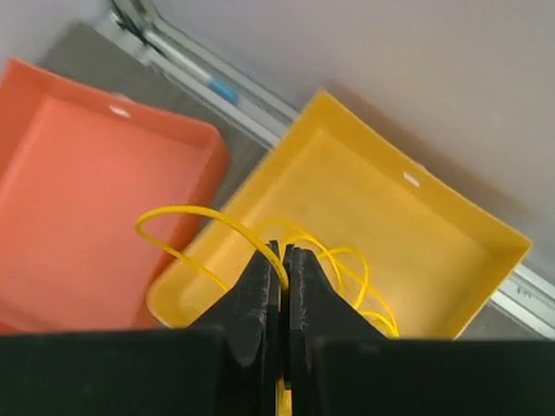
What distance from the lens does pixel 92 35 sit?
1.564ft

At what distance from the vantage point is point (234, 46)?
0.44 metres

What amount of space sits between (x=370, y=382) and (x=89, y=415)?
0.02 metres

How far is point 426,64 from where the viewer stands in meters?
0.28

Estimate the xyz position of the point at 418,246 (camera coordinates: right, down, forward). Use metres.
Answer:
(0.111, 0.031, 0.396)

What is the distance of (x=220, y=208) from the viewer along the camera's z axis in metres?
0.42

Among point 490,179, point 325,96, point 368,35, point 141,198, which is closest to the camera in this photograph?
point 368,35

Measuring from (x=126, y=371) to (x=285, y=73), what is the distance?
0.40 m

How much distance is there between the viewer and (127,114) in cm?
41.8

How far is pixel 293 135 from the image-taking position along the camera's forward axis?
0.38 meters

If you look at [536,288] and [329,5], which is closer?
[329,5]

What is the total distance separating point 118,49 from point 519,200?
14.43 inches

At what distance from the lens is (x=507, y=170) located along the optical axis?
31.4 cm

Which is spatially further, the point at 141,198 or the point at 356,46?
the point at 141,198

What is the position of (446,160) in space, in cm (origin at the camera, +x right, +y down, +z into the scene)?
(12.1, -3.4, 35.7)

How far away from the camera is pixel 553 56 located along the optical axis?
21.1 cm

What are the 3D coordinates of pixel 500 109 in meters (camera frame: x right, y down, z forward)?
(0.120, -0.053, 0.267)

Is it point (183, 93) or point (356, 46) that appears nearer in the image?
point (356, 46)

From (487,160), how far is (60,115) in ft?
1.18

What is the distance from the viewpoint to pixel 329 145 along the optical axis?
1.391 ft

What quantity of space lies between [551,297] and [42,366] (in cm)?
45.1

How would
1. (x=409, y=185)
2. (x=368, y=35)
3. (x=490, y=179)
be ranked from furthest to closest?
(x=409, y=185) → (x=490, y=179) → (x=368, y=35)

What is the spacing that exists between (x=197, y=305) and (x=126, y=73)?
22.0cm
